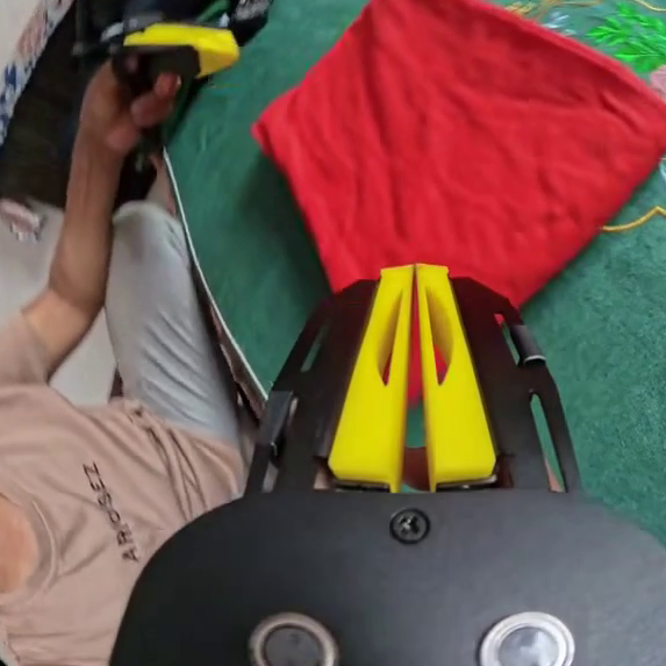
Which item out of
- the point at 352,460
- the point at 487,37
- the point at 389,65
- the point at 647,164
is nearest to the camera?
the point at 352,460

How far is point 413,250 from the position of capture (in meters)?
0.238

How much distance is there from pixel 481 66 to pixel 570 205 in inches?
5.61

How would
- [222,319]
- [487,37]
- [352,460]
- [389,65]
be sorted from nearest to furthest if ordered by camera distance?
1. [352,460]
2. [487,37]
3. [389,65]
4. [222,319]

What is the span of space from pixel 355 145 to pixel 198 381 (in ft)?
1.424

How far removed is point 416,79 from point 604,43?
0.201m

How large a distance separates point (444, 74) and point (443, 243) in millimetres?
154

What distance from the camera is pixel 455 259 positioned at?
0.218m

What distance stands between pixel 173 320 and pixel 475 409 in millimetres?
510

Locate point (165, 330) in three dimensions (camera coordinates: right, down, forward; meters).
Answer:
(-0.261, 0.003, 0.491)

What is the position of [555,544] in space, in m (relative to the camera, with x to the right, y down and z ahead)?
(0.033, 0.036, 0.040)

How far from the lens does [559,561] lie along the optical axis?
37 mm

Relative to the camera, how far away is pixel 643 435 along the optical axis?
15.6 centimetres

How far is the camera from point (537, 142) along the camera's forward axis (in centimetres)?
17.4

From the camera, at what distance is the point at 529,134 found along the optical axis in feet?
0.581

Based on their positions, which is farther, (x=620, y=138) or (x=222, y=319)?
(x=222, y=319)

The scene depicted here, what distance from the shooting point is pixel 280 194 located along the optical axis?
0.389 meters

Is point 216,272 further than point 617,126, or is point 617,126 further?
point 216,272

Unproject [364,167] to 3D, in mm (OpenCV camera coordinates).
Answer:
(23, -146, 269)

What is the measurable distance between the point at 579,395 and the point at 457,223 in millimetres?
157

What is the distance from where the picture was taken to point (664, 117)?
111 millimetres

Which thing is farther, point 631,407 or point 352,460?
point 631,407

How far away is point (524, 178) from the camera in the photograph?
0.604 ft
